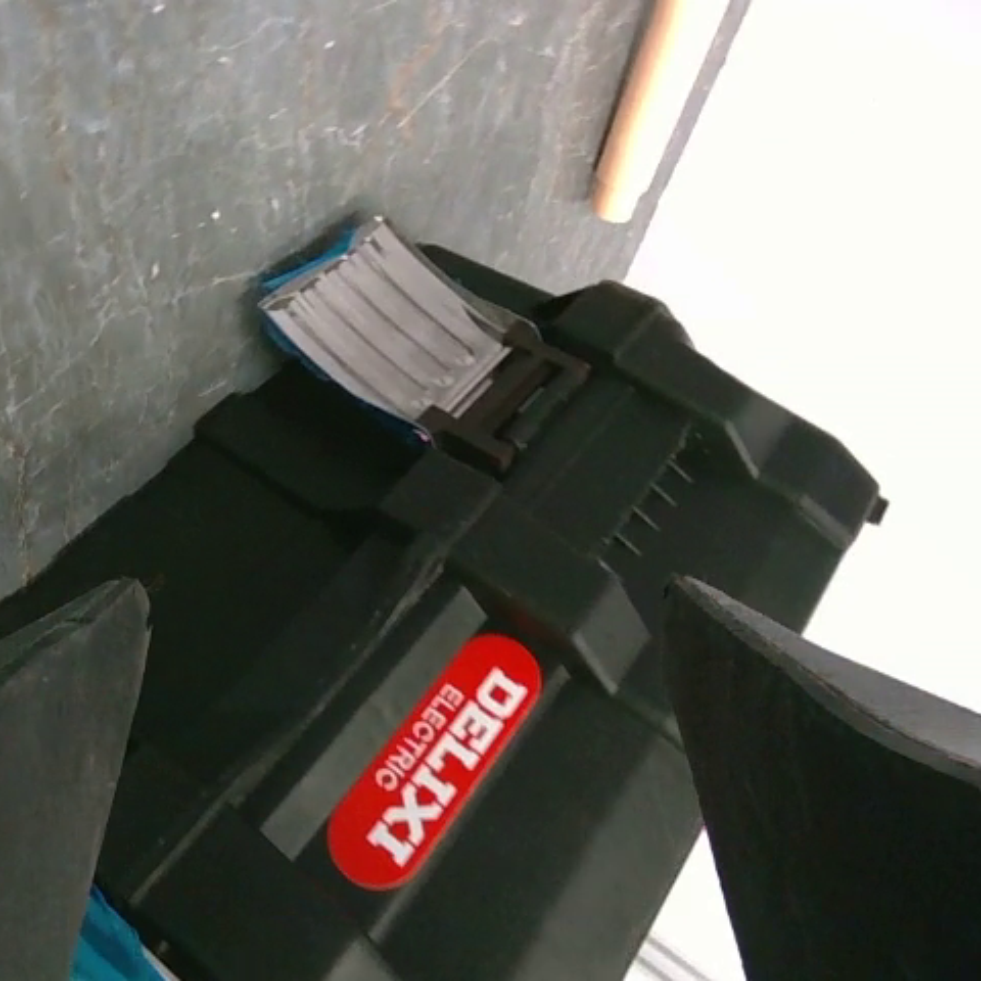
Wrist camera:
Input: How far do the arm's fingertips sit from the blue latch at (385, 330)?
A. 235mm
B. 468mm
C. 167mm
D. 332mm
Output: C
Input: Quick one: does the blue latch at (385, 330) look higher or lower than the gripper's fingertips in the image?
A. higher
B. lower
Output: A
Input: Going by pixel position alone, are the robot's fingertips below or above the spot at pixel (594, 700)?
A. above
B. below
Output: A
